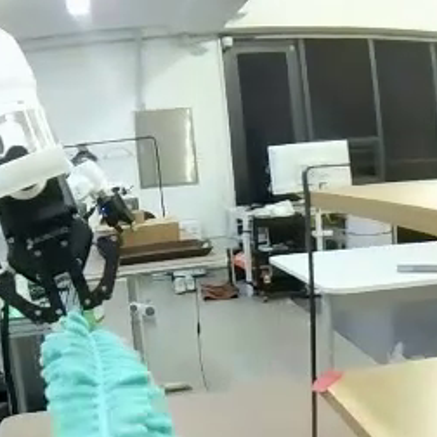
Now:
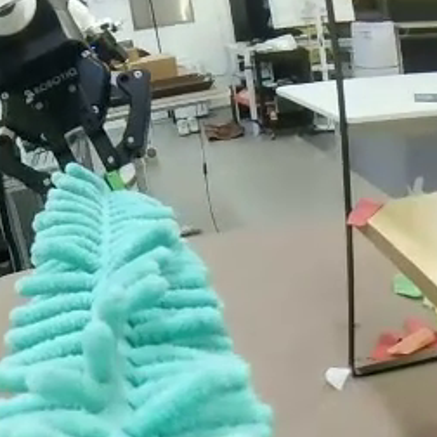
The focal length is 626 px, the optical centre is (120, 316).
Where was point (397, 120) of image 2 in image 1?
[377, 291]
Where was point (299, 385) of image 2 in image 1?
out of view
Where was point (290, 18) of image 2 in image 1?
[289, 184]
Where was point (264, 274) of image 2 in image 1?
[245, 431]
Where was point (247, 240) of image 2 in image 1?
[232, 400]
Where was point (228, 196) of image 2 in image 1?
[219, 356]
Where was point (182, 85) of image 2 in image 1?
[182, 250]
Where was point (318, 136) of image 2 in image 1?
[310, 300]
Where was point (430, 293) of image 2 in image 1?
out of view
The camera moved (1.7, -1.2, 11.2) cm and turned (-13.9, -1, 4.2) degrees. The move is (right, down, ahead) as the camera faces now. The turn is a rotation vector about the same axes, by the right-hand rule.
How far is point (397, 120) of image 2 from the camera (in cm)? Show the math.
Match in image 1: (377, 291)
Lens distortion: too large to triangulate
Depth ≈ 142.6 cm
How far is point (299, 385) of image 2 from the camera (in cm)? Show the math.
Match in image 1: out of view, so can't triangulate
Depth ≈ 54.8 cm
